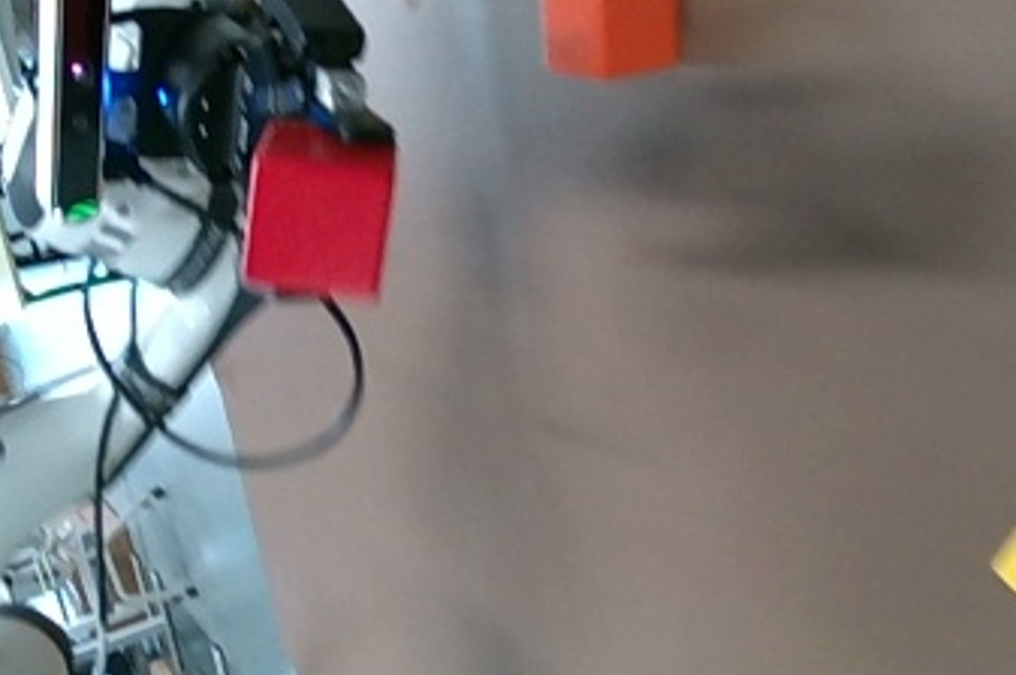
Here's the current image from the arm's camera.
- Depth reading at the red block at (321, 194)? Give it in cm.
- I'd estimate 47.7 cm.
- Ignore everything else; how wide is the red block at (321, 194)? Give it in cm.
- Best guess: 5.9 cm.
